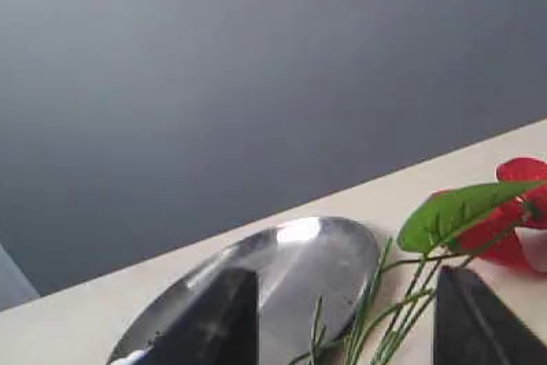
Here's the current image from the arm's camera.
The off-center distance of the broad leaf located at (457, 210) from the gripper centerline is 0.074 m to the right.
The estimated depth of the broad leaf located at (457, 210) from the camera is 0.446 m.
